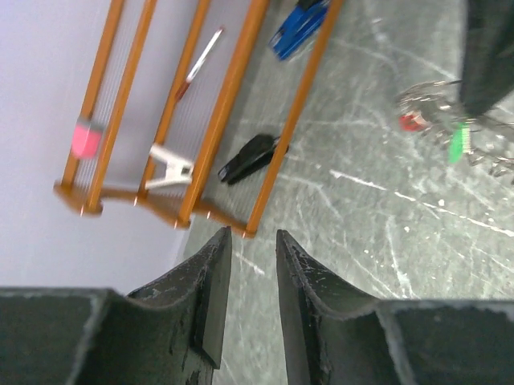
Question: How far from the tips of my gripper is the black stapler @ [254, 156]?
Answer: approx. 436 millimeters

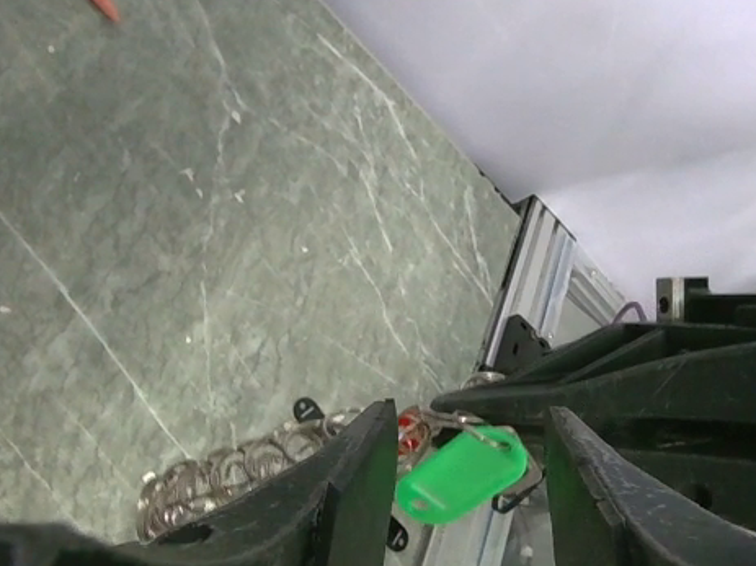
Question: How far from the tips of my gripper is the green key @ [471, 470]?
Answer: approx. 46 millimeters

